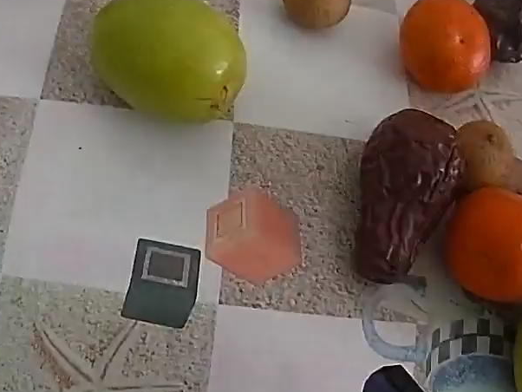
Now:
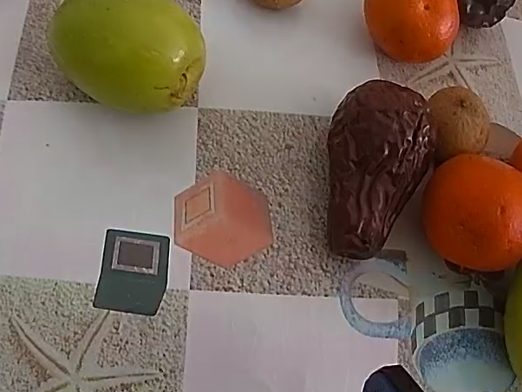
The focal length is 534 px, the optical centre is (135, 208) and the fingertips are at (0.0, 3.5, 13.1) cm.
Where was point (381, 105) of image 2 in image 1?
[418, 135]
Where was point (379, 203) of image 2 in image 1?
[409, 230]
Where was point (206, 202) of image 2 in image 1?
[238, 217]
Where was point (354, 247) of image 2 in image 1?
[381, 272]
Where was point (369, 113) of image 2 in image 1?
[406, 142]
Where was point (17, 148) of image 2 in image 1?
[49, 149]
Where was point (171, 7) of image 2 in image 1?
[215, 18]
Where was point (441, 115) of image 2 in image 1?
[470, 148]
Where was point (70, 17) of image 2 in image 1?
[114, 20]
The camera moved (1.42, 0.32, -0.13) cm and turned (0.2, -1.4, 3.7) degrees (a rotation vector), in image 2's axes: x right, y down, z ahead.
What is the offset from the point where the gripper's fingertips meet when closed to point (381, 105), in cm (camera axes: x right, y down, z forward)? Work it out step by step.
In image 1: (418, 135)
Lens distortion: too large to triangulate
Depth by eye ≈ 14.3 cm
Right of the camera ≈ 7.3 cm
Down from the camera ≈ -3.0 cm
From the fingertips = (right, down, depth) - fingertips = (7.3, -3.0, 14.3) - (0.0, 3.5, 13.1) = (7.3, -6.5, 1.2) cm
Would closing now pinch that exact spot? no
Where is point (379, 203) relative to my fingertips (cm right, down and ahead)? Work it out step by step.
In image 1: (409, 230)
Lens distortion: too large to triangulate
Depth by eye ≈ 14.3 cm
Right of the camera ≈ 7.1 cm
Down from the camera ≈ -0.2 cm
From the fingertips = (right, down, depth) - fingertips = (7.1, -0.2, 14.3) - (0.0, 3.5, 13.1) = (7.1, -3.7, 1.2) cm
Would closing now pinch that exact spot? no
